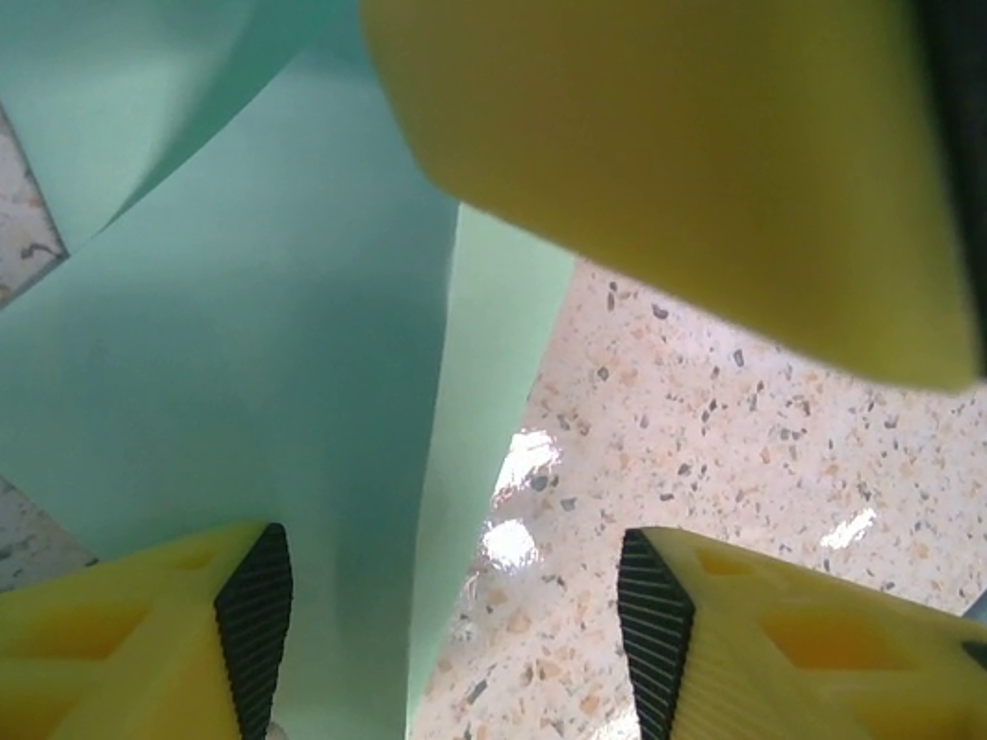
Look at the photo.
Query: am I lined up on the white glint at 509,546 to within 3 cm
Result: Yes
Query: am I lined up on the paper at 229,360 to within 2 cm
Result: No
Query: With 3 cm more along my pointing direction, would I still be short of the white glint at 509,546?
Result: No
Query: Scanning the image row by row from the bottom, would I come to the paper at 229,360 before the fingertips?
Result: No
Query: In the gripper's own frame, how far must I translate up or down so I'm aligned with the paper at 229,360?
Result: 2.0 cm up
